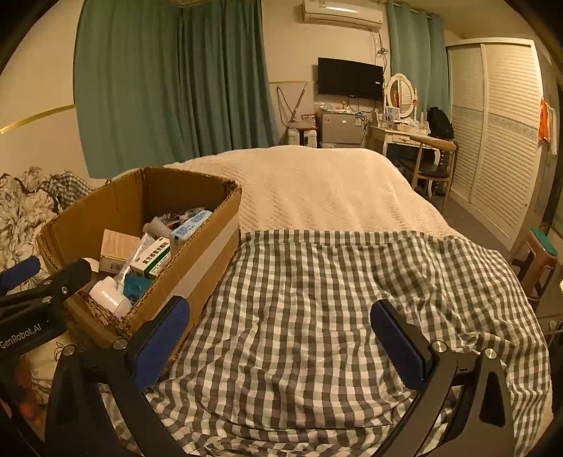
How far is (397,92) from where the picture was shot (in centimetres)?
173.7

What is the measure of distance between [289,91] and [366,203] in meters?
2.043

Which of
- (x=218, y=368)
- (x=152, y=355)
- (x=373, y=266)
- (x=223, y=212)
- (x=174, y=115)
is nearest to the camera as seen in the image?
(x=152, y=355)

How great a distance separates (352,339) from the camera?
0.241m

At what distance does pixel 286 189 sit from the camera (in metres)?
0.507

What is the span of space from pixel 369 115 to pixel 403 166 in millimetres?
754

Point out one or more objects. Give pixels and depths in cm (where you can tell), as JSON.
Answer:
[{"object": "checked cloth", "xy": [334, 316], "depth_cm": 27.5}, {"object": "cream blanket", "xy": [317, 186], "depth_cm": 51.8}, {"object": "white bottle", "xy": [109, 297]}, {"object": "stool", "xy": [538, 260]}]

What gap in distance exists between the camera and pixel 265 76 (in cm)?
181.0

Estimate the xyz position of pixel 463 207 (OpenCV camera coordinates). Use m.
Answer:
(2.089, -0.327, 1.810)

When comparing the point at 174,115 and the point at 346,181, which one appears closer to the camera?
the point at 346,181

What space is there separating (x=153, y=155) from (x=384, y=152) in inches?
82.18

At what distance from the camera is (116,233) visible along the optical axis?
11.60 inches

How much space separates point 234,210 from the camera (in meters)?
0.312

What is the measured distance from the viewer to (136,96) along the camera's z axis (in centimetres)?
111.3

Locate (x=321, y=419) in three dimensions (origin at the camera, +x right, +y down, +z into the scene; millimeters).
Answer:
(40, 180, 155)

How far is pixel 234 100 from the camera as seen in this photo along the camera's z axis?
1.984 meters

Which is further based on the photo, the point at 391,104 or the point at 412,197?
the point at 391,104

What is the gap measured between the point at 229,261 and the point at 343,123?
75.75 inches
